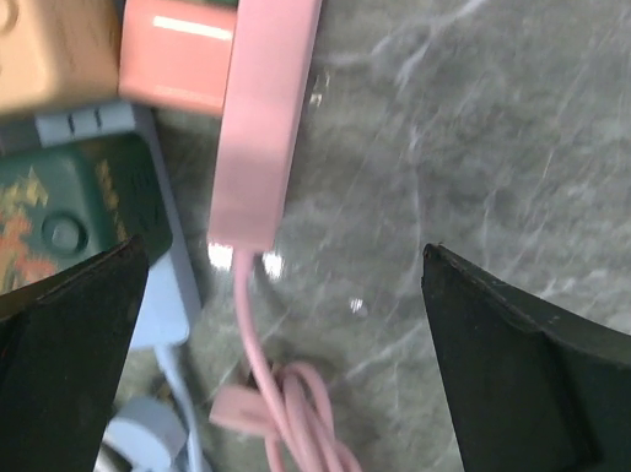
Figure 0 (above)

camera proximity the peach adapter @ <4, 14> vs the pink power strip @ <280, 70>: peach adapter
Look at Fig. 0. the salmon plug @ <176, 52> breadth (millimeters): 41
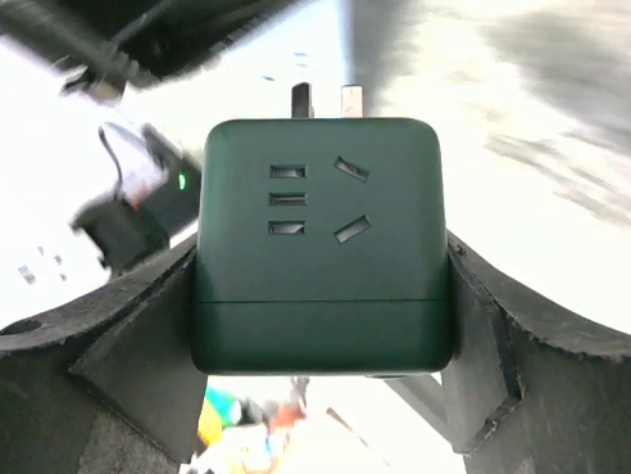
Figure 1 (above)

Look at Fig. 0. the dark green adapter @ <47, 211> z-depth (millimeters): 153
